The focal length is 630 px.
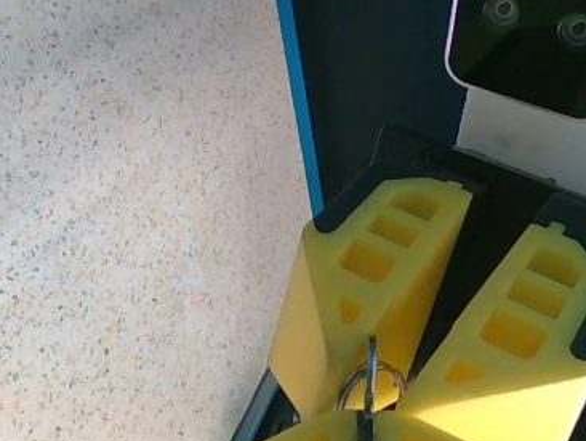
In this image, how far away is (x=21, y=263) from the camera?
0.29 meters

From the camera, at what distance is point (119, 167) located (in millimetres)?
353

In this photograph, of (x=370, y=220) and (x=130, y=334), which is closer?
(x=370, y=220)

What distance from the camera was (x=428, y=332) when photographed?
162 mm

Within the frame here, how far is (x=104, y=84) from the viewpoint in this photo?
1.119ft

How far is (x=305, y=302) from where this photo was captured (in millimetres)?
119

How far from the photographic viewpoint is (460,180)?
16.0 cm

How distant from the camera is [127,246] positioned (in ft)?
1.18

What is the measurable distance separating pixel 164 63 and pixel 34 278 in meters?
0.16

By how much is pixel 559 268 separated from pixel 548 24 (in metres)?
0.06

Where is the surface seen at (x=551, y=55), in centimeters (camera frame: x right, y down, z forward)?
(6.2, -4.0, 14.4)

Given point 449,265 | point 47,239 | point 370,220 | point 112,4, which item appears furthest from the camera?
point 112,4

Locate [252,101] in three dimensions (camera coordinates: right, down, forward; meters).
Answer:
(-0.033, -0.098, 0.520)

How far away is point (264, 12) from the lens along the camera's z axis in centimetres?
54.7

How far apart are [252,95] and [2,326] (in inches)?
11.79

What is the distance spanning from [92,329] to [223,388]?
160 mm

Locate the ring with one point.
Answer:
(370, 385)

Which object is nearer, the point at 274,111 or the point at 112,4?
the point at 112,4
